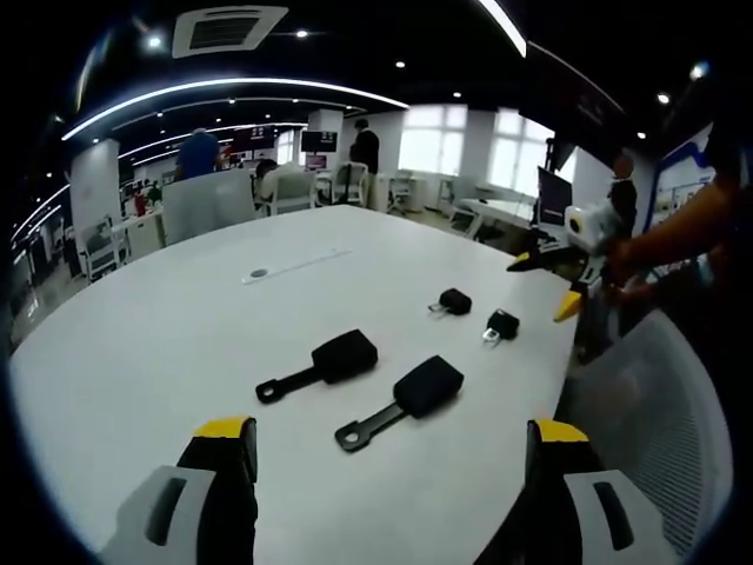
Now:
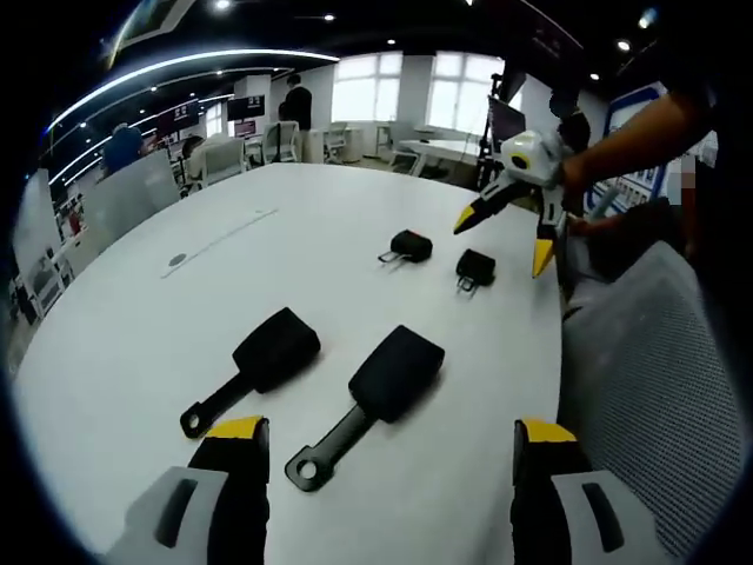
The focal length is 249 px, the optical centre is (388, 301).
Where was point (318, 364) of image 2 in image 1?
[373, 371]
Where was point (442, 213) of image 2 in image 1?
[486, 277]
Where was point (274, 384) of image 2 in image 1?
[339, 379]
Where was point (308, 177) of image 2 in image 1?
[376, 227]
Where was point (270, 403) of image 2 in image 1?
[332, 391]
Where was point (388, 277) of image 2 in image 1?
[434, 322]
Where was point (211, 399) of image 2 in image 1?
[286, 379]
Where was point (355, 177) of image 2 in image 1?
[417, 233]
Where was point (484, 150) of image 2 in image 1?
[535, 216]
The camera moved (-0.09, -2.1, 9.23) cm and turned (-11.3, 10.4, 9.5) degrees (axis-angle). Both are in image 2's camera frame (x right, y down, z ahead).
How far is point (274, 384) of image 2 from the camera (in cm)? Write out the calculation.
In image 1: (339, 379)
Lens distortion: too large to triangulate
Depth by eye ≈ 18.7 cm
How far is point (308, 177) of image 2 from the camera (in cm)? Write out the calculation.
In image 1: (376, 227)
Lens distortion: too large to triangulate
Depth by eye ≈ 66.8 cm
